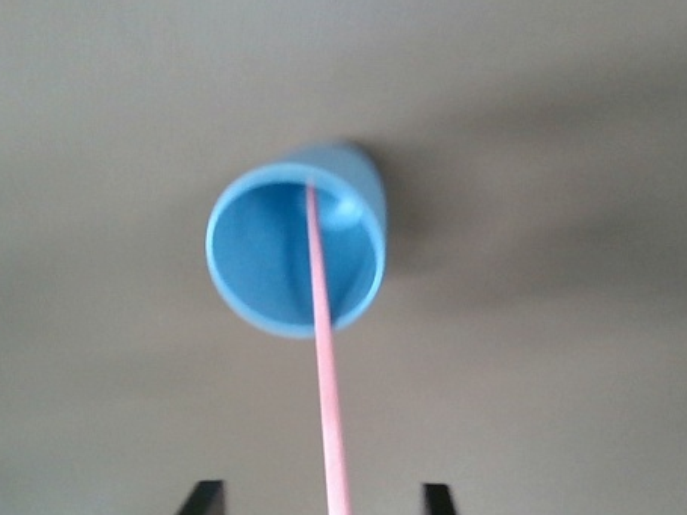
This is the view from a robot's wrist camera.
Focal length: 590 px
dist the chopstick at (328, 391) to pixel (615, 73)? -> 8.6 inches
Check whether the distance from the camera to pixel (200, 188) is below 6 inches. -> no
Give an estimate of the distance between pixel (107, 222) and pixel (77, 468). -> 9.0 inches
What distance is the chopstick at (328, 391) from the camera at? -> 10.6 inches
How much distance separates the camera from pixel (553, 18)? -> 11.7 inches
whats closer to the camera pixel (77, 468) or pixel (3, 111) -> pixel (3, 111)
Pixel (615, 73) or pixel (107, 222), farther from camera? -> pixel (107, 222)
